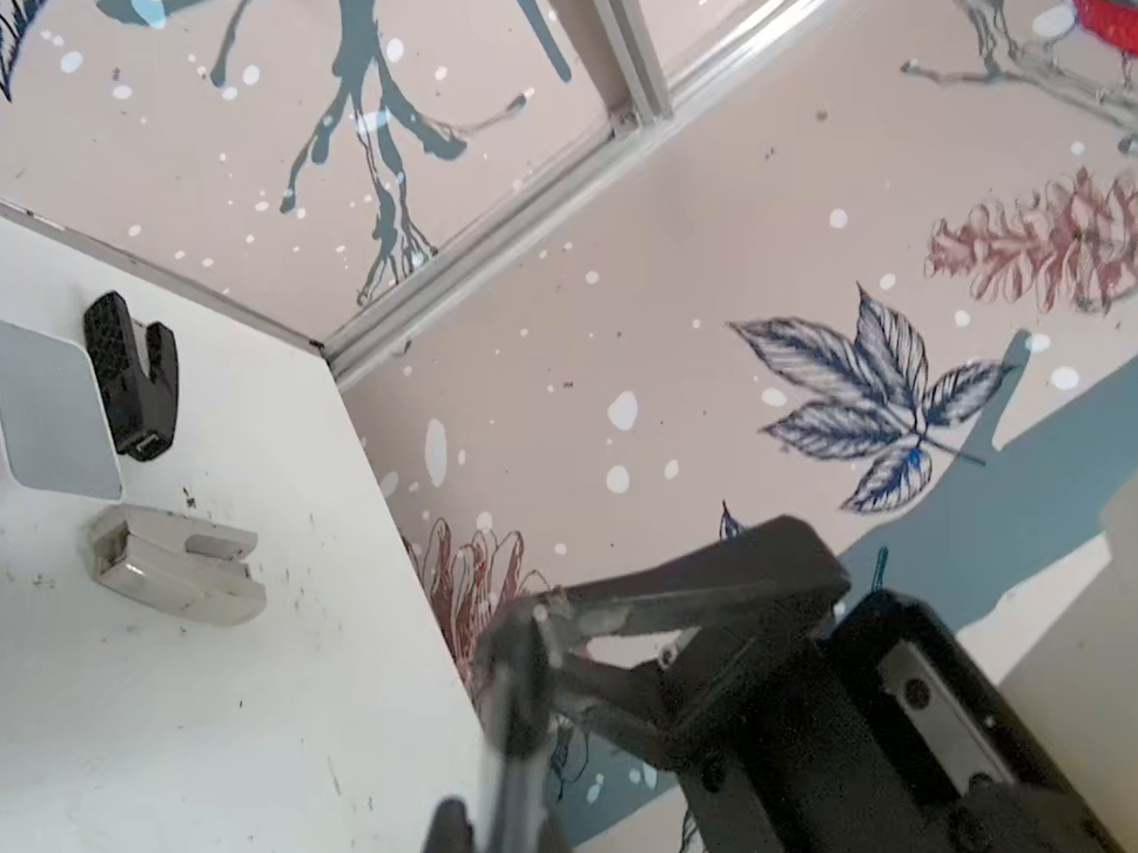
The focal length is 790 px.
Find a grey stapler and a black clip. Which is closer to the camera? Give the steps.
Grey stapler: at (169, 559), depth: about 42.4 cm
Black clip: at (137, 383), depth: about 47.7 cm
Depths: 42.4 < 47.7
Answer: grey stapler
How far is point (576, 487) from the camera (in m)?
0.765
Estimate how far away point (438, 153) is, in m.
0.736
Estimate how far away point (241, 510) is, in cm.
55.3
